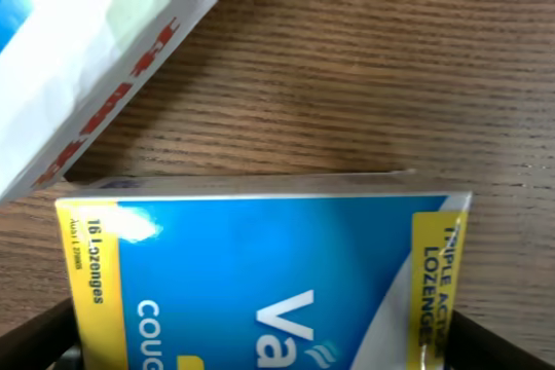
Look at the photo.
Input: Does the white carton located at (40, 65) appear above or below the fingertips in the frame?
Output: above
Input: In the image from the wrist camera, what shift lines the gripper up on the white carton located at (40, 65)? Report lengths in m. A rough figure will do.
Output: 0.04 to the left, 0.07 up
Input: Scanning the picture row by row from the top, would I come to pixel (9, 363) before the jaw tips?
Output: no
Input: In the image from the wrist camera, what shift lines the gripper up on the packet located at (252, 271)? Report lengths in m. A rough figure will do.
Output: 0.00 to the right, 0.03 up
